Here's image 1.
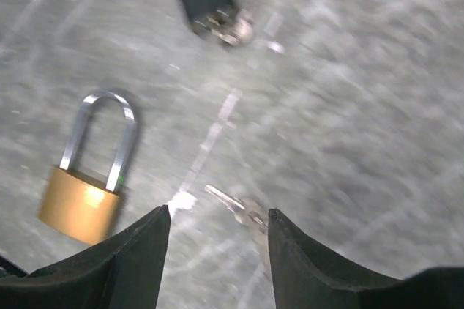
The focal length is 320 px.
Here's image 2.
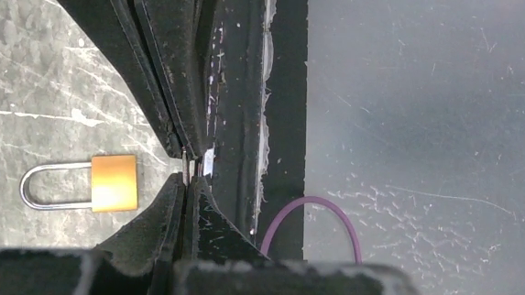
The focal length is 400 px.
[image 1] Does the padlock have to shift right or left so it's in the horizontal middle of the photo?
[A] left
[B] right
B
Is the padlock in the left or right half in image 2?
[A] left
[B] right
A
